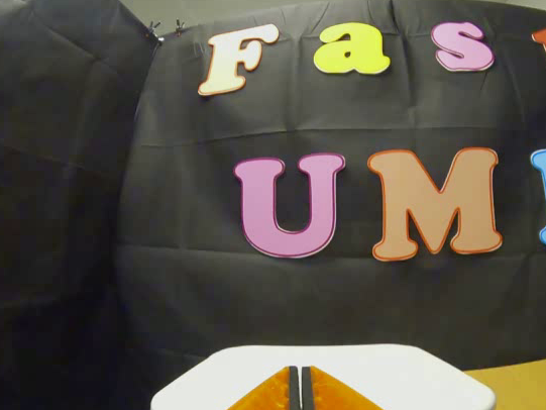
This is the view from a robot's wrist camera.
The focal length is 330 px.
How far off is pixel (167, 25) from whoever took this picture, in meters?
Roughly 1.087 m.
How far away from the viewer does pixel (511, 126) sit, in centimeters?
Looks like 65.4 cm.
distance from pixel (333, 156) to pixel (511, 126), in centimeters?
About 50.4 cm.
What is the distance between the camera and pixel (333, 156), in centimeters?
The depth is 79.4 cm.
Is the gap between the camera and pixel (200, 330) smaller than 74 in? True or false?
true
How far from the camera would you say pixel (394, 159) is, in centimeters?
I'd say 75.2 cm.
